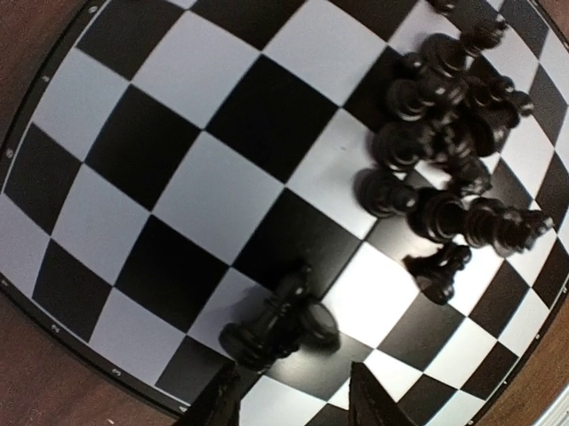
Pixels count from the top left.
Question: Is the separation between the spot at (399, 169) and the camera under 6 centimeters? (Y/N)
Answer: N

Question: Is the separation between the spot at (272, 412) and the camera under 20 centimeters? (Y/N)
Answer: Y

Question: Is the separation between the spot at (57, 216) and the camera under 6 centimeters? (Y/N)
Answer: N

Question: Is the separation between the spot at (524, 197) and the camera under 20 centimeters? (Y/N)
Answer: Y

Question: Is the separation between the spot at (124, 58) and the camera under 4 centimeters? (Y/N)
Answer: N

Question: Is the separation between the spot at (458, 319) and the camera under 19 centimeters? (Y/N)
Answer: Y

